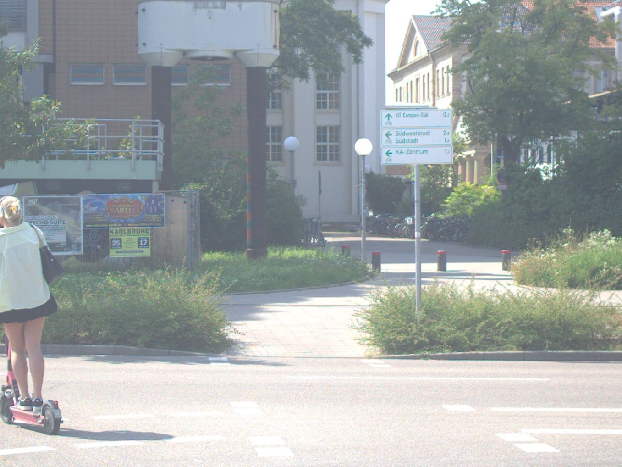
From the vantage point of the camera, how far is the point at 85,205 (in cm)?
3212

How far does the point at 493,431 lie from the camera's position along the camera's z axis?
13.0 metres

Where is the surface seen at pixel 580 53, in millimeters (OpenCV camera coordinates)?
(10337, -6855, 60517)

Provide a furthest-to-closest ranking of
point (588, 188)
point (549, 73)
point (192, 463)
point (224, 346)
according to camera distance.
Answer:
point (549, 73) > point (588, 188) > point (224, 346) > point (192, 463)

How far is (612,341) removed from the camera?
2158cm

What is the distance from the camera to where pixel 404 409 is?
1477cm

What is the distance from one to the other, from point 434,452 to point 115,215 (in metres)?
21.3

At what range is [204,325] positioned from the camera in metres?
22.0

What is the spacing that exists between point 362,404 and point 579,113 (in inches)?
1741

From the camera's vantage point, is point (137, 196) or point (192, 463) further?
point (137, 196)

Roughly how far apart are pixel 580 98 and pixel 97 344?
38.9m

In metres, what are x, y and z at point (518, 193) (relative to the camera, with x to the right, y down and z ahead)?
(7.69, -1.45, 58.31)

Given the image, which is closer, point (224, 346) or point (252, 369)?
point (252, 369)

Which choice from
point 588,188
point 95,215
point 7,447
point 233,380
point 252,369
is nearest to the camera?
point 7,447

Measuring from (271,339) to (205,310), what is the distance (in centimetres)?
146

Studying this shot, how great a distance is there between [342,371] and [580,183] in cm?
3718

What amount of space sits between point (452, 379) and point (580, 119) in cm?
4041

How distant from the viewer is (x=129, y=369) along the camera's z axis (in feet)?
63.0

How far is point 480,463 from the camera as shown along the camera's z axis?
1099 cm

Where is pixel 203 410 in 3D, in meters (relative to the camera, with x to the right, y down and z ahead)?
(-0.99, 1.62, 14.44)

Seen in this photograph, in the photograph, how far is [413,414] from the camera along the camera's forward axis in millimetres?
14324

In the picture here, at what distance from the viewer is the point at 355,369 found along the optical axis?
64.1ft

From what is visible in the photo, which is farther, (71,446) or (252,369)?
(252,369)
